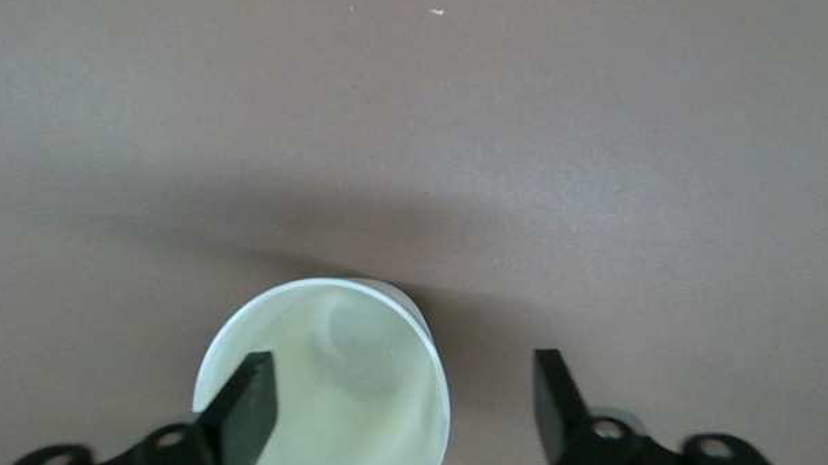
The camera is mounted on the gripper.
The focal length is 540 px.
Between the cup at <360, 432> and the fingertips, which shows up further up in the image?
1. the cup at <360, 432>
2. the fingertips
2.
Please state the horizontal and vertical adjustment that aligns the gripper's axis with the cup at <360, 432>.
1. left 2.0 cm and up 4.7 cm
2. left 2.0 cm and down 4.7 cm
2.
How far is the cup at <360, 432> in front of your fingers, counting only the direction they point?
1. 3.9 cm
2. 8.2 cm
1.
